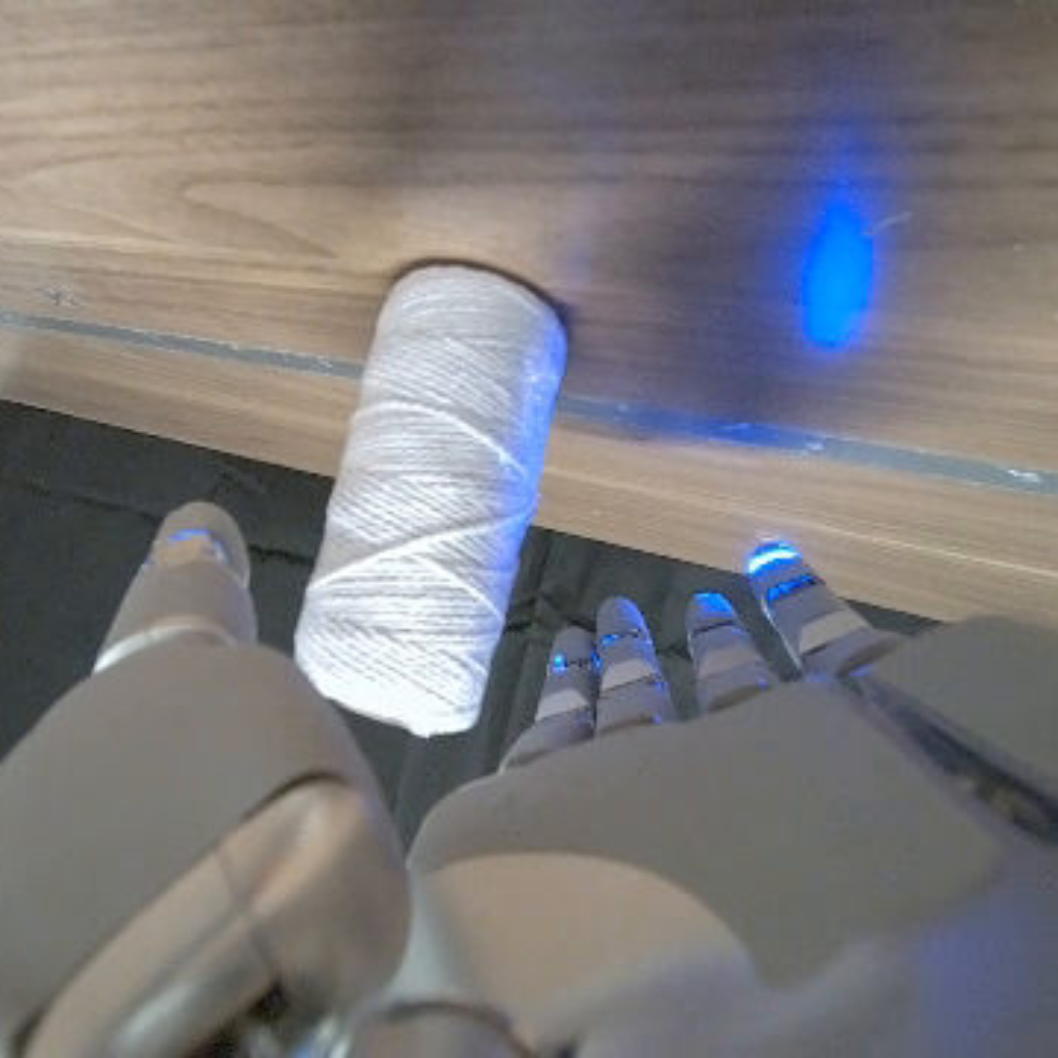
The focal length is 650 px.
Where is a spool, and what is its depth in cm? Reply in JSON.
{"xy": [427, 492], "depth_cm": 14.4}
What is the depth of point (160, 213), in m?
0.17
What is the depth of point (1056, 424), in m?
0.15
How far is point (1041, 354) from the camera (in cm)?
12.4
